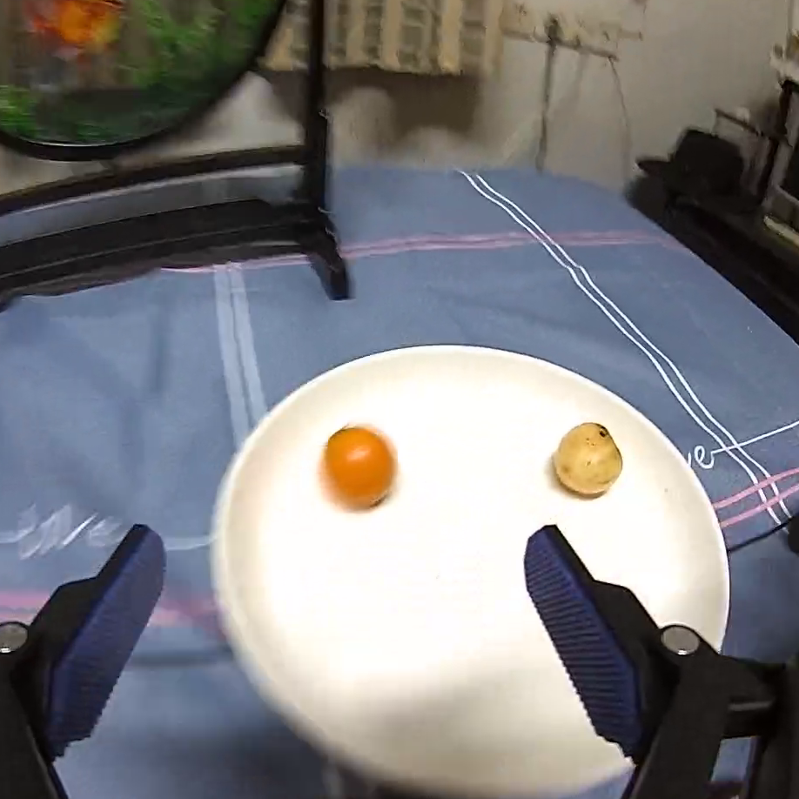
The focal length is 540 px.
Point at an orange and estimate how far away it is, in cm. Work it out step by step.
Pixel: (358, 467)
Endpoints: (359, 426), (359, 510)
Size in pixels = 510 - 426 = 84 px
Actual size ≈ 4.2 cm
Depth = focal length * actual size / size in pixels = 540 * 4.2 / 84 = 27.0 cm
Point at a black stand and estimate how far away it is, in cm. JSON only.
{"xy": [117, 9], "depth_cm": 29.3}
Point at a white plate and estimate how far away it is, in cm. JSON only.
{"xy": [473, 661], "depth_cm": 20.9}
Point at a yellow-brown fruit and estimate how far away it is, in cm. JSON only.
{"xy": [588, 459], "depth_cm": 25.6}
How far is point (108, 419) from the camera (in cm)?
30.8
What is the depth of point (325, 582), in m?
0.236
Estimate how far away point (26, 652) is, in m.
0.065
